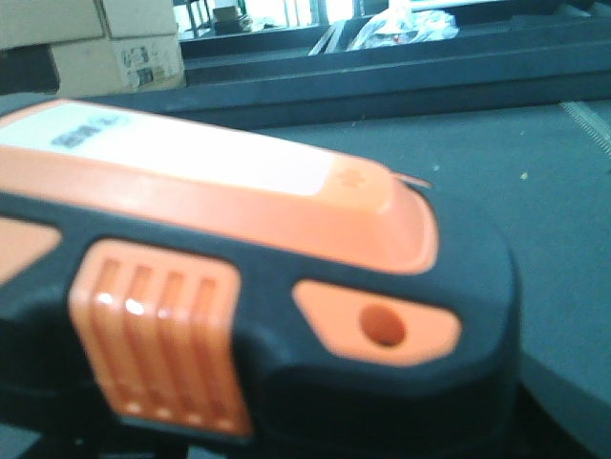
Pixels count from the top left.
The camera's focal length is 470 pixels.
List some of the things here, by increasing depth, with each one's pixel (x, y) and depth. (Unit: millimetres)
- cardboard box: [23, 23]; 754 mm
- cardboard box: [103, 66]; 775 mm
- cardboard box: [121, 18]; 786 mm
- clear plastic bag: [397, 25]; 1346 mm

